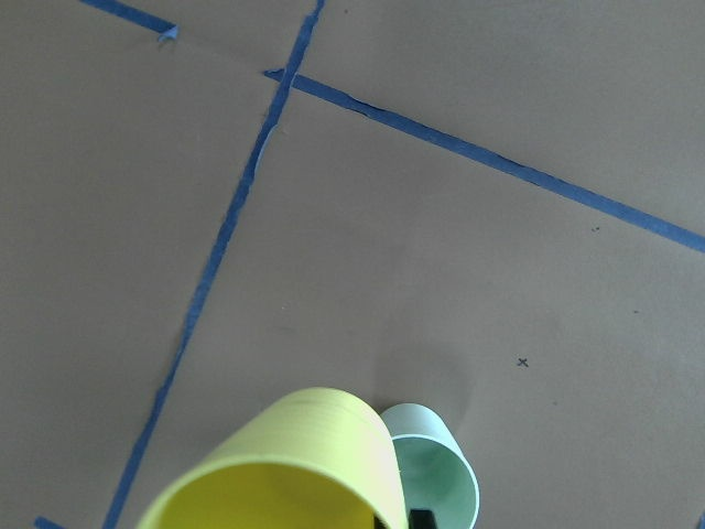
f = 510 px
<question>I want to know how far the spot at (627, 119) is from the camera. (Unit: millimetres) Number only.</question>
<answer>348</answer>
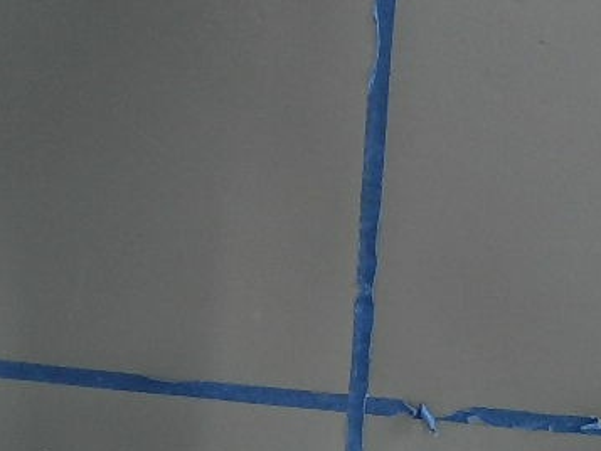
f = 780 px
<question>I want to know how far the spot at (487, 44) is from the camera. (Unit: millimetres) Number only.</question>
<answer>362</answer>
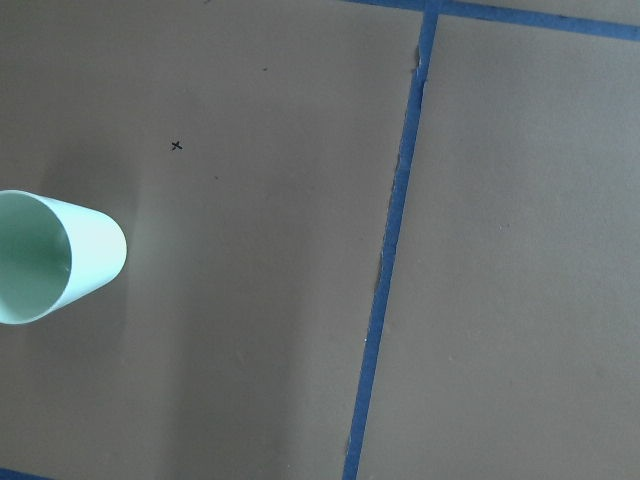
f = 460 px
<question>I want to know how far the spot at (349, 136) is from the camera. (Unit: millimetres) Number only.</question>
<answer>328</answer>
